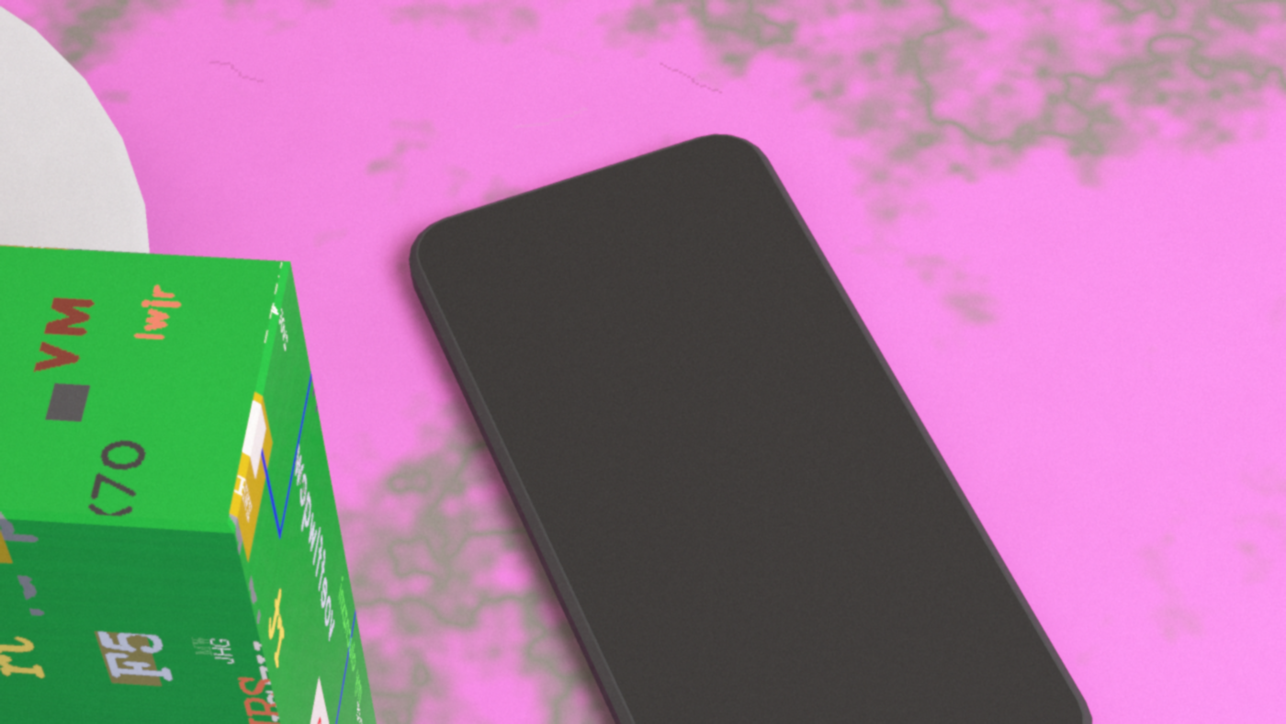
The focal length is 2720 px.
### the depth at pixel 866,611? A rough figure will do. Say it as you would aloud.
four hundred eighty-two millimetres

### Along the viewing direction, how far away is pixel 326,419? A rough figure will do. Say it as you would aloud.
five hundred twenty millimetres

### Is the gap between the camera and pixel 477,574 smaller than 200 millimetres? True or false?
false

